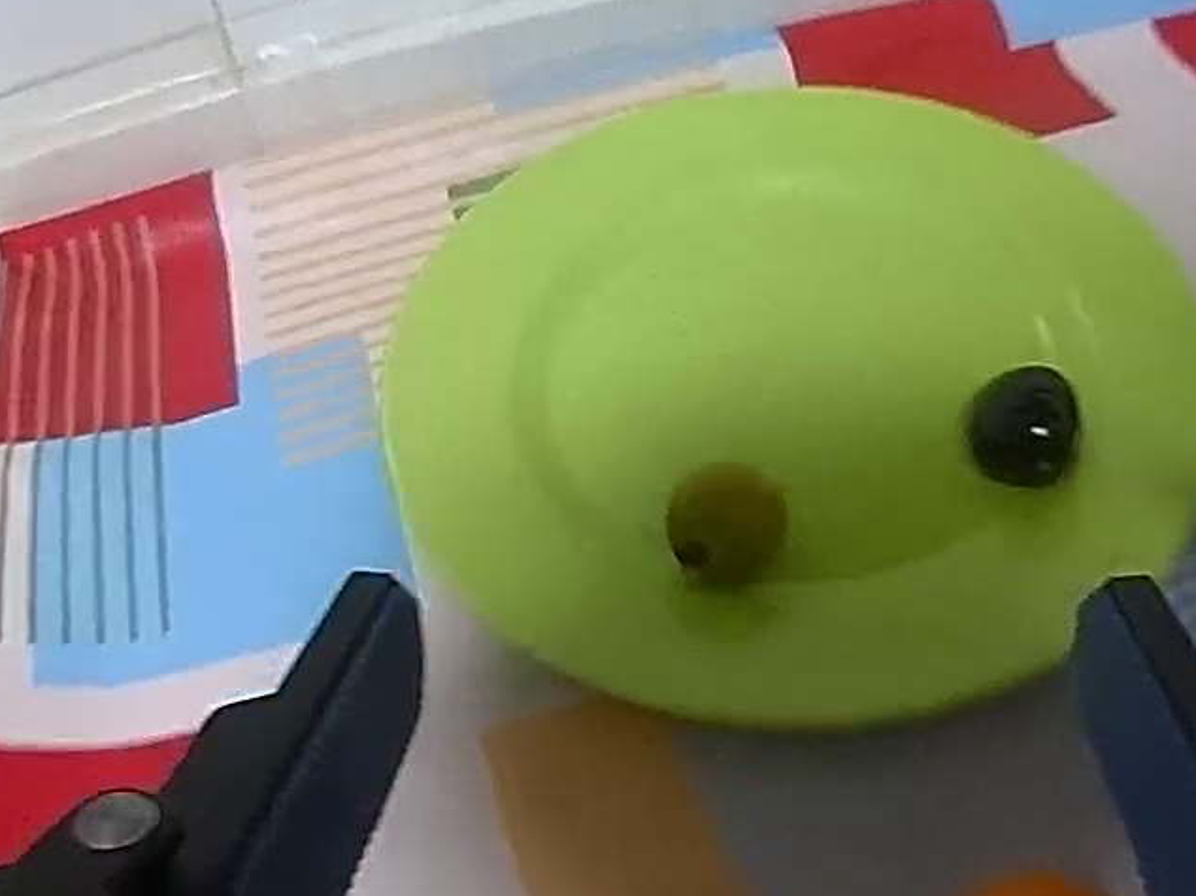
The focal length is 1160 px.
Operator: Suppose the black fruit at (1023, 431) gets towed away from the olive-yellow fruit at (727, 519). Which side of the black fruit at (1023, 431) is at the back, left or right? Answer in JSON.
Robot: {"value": "left"}
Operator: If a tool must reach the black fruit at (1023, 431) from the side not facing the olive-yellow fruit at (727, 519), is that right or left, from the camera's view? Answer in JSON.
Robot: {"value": "right"}
